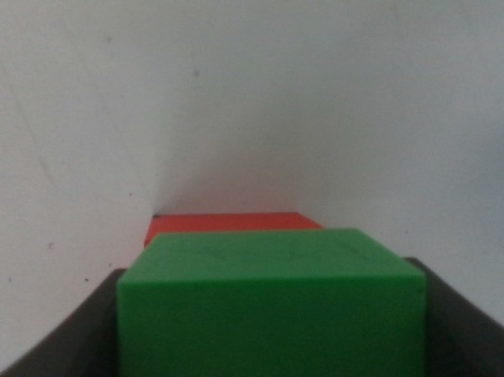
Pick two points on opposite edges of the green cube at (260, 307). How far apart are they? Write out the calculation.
Physical size: about 5.1 cm
Opposite edges: (117, 307), (426, 307)
Size in the image = 426 - 117 = 309 px
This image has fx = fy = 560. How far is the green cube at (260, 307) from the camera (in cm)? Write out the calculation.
Depth = focal length * physical size / size in the image = 560 * 5.1 / 309 = 9.2 cm
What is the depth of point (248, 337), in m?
0.089
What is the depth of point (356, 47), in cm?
19.0
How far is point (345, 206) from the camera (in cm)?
19.2
